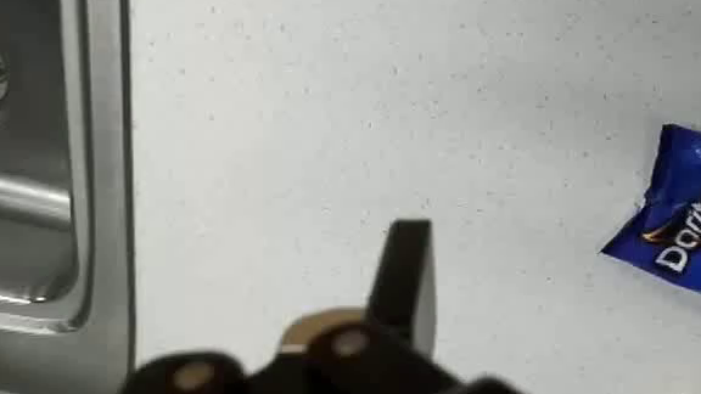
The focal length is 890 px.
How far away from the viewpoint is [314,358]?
11.4 centimetres

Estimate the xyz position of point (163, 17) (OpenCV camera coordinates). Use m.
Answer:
(-0.124, -0.123, 0.630)

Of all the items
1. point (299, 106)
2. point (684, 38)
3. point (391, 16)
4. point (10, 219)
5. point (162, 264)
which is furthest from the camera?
point (10, 219)

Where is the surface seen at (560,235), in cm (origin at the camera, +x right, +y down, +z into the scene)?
(15.2, 2.8, 63.0)

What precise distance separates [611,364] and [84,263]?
0.423 meters

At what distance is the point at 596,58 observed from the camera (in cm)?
55.8

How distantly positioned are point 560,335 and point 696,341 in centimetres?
10.3

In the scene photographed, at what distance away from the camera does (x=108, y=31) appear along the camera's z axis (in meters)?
0.646

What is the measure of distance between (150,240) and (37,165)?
0.200 m

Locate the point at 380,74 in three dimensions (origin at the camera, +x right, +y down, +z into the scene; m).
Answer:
(0.021, -0.083, 0.607)

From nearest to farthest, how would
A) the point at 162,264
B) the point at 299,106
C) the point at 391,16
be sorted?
the point at 391,16 → the point at 299,106 → the point at 162,264

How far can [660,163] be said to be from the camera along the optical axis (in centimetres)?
57.0

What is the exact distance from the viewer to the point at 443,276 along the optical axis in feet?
2.213

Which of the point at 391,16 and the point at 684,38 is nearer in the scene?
the point at 684,38

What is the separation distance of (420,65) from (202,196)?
204mm

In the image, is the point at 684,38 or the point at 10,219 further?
the point at 10,219

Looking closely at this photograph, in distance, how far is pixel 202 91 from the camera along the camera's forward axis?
0.650m

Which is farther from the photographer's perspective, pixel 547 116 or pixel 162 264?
pixel 162 264

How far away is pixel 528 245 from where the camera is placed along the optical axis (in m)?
0.642

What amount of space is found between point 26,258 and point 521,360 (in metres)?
0.442

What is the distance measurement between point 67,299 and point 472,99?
0.392m

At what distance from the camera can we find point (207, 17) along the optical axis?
621 millimetres

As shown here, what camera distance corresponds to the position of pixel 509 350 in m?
0.693
